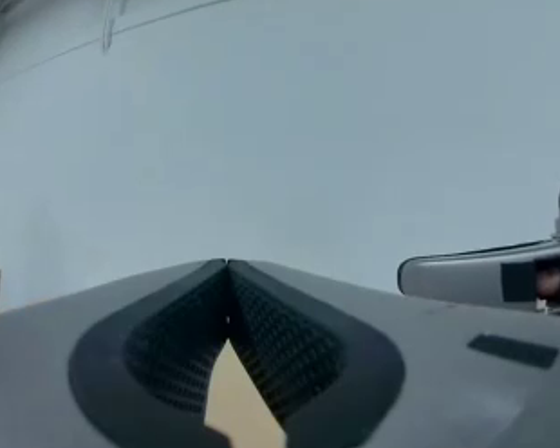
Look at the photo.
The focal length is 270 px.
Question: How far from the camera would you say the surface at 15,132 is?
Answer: about 122.6 centimeters

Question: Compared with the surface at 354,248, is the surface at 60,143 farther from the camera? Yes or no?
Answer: yes

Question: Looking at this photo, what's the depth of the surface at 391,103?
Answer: about 88.1 centimeters

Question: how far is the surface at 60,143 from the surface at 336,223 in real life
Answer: about 142.1 centimeters

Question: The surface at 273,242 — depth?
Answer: about 95.0 centimeters

